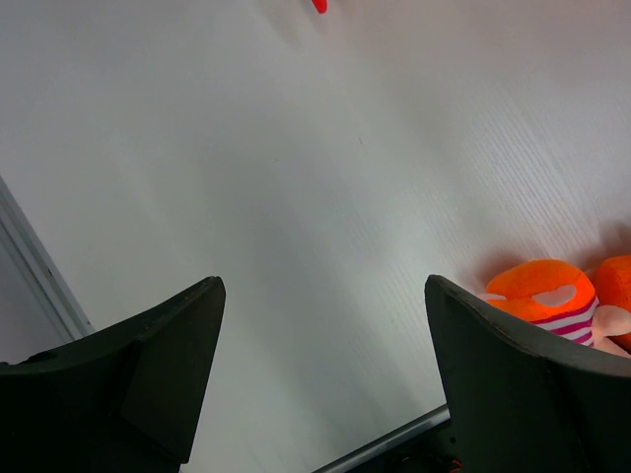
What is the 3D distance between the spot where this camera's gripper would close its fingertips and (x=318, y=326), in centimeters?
25.8

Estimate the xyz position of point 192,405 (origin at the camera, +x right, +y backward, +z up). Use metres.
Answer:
(-0.038, -0.115, -0.051)

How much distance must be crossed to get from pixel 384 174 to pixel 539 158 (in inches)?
5.84

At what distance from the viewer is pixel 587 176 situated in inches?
14.26

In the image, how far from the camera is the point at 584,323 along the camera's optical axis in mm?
297

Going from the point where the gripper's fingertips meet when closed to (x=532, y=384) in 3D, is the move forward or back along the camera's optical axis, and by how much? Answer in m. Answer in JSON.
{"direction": "back", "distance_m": 0.078}

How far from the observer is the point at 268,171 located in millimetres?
390

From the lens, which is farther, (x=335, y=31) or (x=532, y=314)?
(x=335, y=31)

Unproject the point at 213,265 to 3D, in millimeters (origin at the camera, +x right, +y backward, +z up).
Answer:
(-112, -402, -30)

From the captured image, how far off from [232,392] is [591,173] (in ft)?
1.38

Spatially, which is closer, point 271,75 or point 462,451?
point 462,451

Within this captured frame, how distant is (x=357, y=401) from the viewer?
0.40 meters

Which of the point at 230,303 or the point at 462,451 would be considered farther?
the point at 230,303

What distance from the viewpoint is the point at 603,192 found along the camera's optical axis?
0.36 m

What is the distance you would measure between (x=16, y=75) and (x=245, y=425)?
448mm

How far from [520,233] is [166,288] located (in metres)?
0.36

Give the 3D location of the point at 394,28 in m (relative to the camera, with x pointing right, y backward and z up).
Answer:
(0.072, -0.368, 0.202)

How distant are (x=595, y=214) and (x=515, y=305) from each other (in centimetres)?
13.6

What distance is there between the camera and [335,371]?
15.67 inches

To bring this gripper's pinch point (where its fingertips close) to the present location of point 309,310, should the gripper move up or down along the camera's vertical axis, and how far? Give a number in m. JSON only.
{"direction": "down", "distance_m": 0.057}

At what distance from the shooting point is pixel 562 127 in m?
0.36

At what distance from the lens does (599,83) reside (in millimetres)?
355

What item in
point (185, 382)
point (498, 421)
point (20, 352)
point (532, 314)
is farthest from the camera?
point (20, 352)

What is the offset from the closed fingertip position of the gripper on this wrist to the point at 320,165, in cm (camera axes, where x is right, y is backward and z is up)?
(-0.1, -23.5, 9.1)

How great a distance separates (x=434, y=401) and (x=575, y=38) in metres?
0.38

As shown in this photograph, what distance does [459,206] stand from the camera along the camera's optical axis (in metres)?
0.38

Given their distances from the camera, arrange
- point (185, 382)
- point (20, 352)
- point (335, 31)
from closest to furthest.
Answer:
point (185, 382)
point (335, 31)
point (20, 352)
